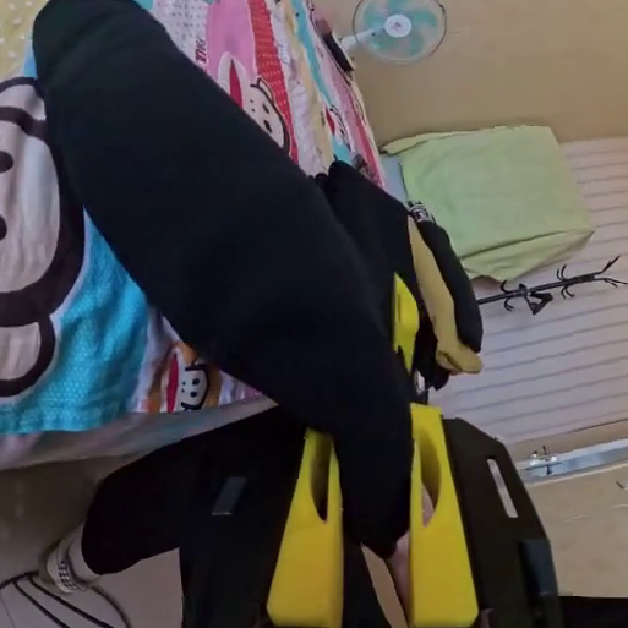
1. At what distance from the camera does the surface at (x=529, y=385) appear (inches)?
Depth: 83 inches.
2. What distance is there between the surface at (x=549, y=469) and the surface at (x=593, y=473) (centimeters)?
Just about 25 centimeters.
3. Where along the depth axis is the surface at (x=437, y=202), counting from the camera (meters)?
Roughly 2.15 meters from the viewpoint.
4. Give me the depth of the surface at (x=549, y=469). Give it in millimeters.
It's roughly 1351 millimeters from the lens.
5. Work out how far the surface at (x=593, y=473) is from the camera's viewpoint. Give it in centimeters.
Its depth is about 115 centimeters.
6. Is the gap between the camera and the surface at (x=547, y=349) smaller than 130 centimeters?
No
